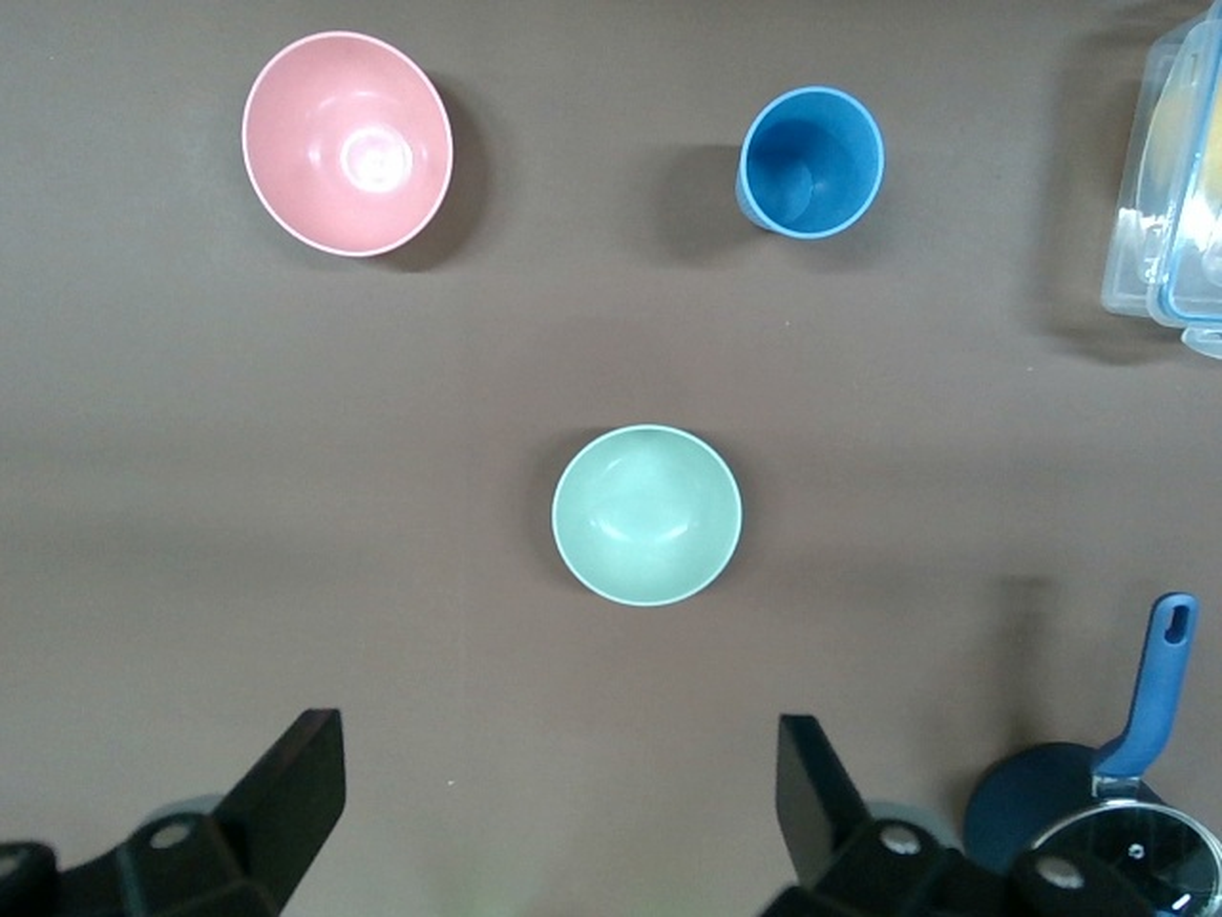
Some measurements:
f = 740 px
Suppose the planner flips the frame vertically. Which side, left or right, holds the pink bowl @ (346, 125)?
left

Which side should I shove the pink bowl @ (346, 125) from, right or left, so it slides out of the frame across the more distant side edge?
left

